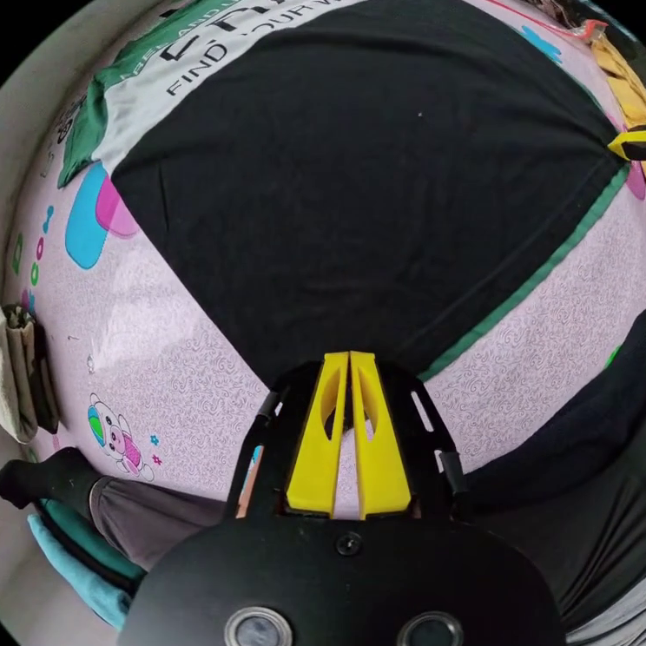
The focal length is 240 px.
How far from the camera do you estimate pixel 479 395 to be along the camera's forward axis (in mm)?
202

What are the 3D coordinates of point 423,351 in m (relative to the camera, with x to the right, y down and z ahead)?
(0.091, 0.024, 0.209)

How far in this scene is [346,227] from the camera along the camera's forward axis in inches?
8.11

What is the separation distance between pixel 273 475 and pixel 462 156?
0.895ft

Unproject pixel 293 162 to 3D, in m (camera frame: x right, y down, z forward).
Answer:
(-0.030, -0.150, 0.206)

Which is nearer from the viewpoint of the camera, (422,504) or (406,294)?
(422,504)

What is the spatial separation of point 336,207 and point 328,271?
57 millimetres

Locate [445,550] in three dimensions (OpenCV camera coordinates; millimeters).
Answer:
(27, 50, 35)

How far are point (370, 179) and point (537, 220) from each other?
16.6 cm

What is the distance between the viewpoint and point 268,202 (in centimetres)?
21.4

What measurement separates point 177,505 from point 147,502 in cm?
5.7

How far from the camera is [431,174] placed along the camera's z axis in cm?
18.6

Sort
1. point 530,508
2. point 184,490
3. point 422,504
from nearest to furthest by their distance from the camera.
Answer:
1. point 422,504
2. point 530,508
3. point 184,490

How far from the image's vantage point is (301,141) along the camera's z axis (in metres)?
0.201

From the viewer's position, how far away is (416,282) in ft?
0.663

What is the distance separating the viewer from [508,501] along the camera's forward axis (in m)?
0.173

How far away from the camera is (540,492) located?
0.163 m

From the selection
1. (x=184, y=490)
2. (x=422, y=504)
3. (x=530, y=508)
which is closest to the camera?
(x=422, y=504)

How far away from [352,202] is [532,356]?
8.98 inches

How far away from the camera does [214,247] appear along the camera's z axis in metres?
0.228

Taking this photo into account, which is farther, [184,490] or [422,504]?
[184,490]

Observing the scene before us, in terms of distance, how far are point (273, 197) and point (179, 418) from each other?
0.275 metres
